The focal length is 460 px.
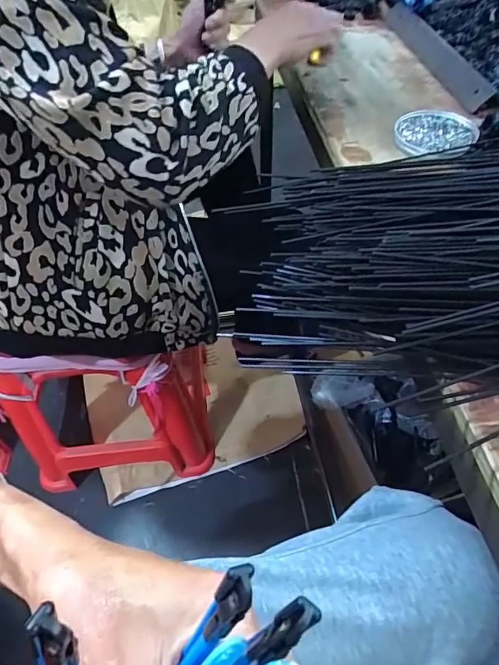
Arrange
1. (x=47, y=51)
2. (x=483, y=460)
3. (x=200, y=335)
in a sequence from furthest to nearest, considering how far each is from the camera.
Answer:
(x=200, y=335) > (x=47, y=51) > (x=483, y=460)

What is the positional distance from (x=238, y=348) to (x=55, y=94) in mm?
695

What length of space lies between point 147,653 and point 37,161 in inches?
19.22

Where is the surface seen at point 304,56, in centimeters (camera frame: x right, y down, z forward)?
(6.5, -32.5, 53.7)

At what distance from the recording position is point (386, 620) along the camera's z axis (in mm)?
297

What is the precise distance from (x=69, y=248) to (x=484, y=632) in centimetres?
54.1

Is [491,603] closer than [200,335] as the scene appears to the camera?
Yes

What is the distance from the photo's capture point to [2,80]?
0.366 metres

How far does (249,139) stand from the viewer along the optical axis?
48.6cm

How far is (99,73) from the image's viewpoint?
0.374 metres

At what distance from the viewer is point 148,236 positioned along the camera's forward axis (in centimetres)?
56.4

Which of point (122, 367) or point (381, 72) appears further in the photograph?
point (122, 367)

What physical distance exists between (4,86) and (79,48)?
6.8 cm

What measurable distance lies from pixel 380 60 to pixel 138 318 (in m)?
0.504

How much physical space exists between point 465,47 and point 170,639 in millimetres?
761

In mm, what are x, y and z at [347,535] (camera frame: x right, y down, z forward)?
(76, 159, 356)

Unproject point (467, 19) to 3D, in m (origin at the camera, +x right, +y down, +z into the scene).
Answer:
(0.317, -0.455, 0.664)

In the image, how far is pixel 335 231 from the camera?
58.9cm

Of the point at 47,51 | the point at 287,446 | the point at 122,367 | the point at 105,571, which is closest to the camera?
the point at 105,571

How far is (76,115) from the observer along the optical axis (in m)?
0.373

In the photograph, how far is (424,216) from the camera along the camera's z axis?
0.548 meters

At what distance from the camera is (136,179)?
1.351 feet

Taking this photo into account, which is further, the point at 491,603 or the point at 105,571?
the point at 491,603
